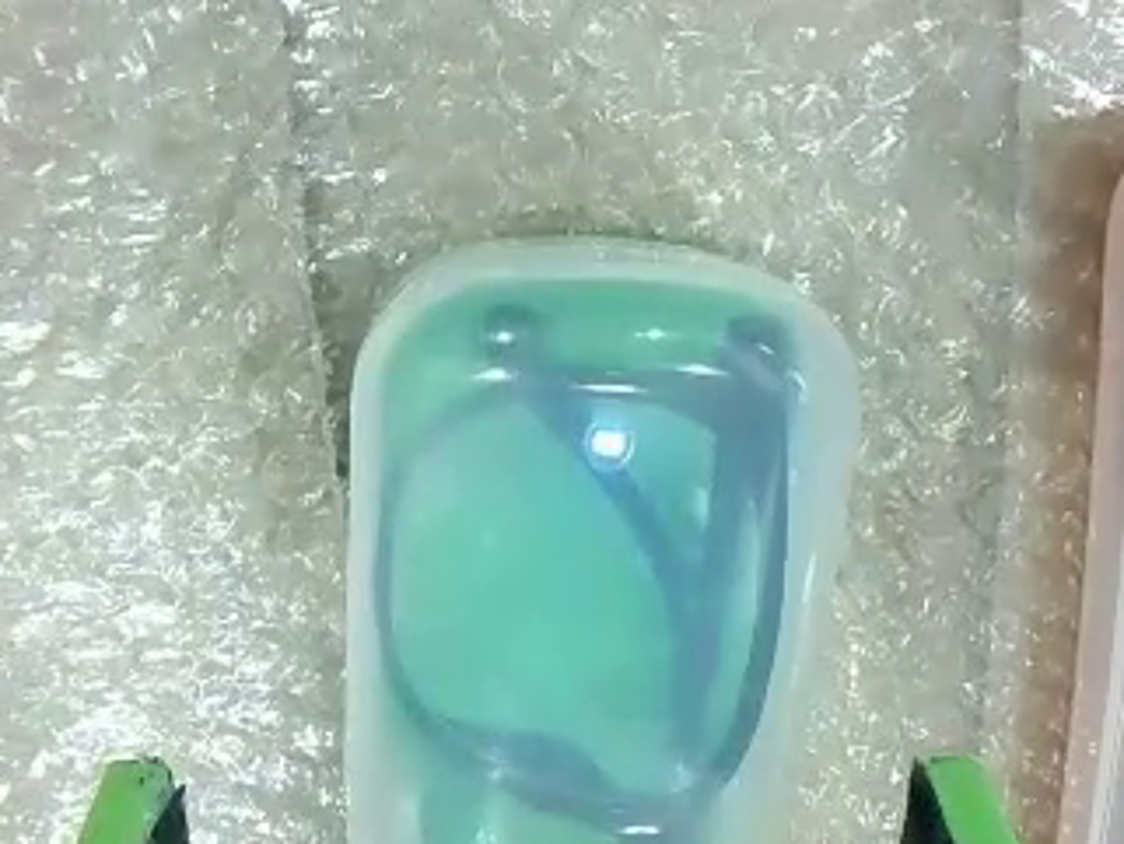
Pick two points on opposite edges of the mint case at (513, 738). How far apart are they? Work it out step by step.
Actual size ≈ 5.9 cm
Edges: (346, 734), (787, 746)
Apparent size = √((787 − 346)² + (746 − 734)²) = 441 px
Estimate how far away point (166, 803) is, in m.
0.125
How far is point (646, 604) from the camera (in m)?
0.151
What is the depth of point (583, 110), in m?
0.150
